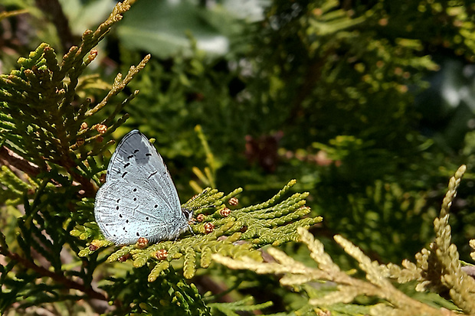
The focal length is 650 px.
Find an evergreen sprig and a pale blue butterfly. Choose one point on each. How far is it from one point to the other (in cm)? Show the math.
Evergreen sprig: at (214, 232), depth ≈ 9.4 cm
Pale blue butterfly: at (139, 195), depth ≈ 10.6 cm
Gap across the image ≈ 1.4 cm
Depth gap = 10.6 - 9.4 = 1.2 cm
Straight-line distance = √(gap across the image² + depth gap²) = √(1.4² + 1.2²) = 1.8 cm
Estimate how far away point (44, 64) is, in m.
0.090
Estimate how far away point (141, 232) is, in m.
0.104
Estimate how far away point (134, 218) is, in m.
0.105
